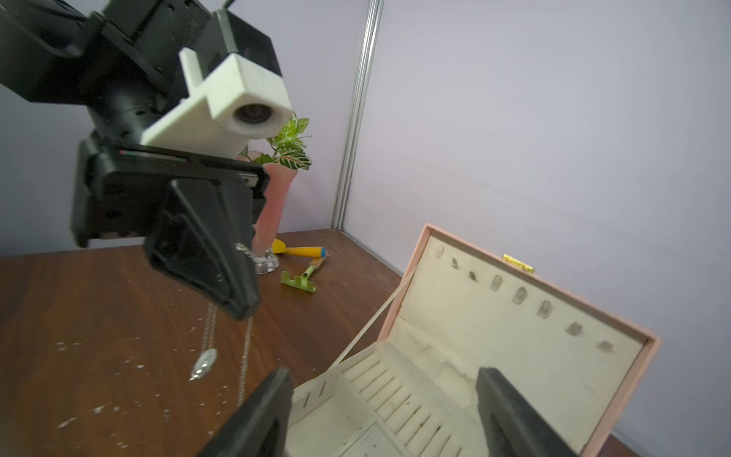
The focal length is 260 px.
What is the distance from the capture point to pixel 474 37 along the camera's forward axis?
1.895ft

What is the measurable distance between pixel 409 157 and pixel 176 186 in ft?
2.068

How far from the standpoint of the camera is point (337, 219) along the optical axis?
3.064 feet

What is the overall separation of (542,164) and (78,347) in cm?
79.2

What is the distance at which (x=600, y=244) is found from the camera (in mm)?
439

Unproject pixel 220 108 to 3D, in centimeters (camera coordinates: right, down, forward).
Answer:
(-7.1, -5.3, 12.0)

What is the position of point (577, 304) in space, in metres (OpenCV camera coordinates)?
(0.199, 0.068, 0.247)

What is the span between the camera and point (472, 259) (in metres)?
0.307

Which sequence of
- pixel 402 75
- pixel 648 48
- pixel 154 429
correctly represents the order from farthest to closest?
pixel 402 75, pixel 648 48, pixel 154 429

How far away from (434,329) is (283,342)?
26.5 cm

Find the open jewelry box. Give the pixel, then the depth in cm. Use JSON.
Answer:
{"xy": [514, 336], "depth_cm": 27.8}

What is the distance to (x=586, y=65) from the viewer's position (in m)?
0.446

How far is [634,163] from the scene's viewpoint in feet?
1.339

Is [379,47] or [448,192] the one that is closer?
[448,192]

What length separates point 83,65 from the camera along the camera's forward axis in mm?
171

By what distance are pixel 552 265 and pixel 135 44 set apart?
0.622m

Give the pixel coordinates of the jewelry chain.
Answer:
(245,355)

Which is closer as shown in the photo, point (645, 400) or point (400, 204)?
point (645, 400)

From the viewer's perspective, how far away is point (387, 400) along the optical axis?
0.315 meters
